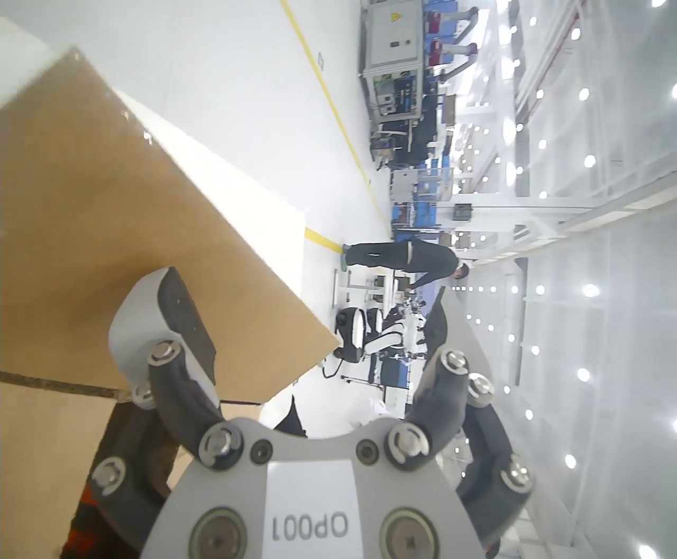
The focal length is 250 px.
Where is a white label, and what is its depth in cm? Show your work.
Position in the image: (311, 499)
Edges: (265, 509), (358, 509)
Apparent span = 358 - 265 = 93 px
Actual span: about 1.9 cm
Depth = focal length * actual span / apparent span = 250 * 1.9 / 93 = 5.1 cm
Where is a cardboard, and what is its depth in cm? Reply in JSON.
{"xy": [97, 208], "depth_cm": 7.7}
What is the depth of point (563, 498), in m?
4.34
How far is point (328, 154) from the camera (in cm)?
272.7
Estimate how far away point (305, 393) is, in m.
2.59
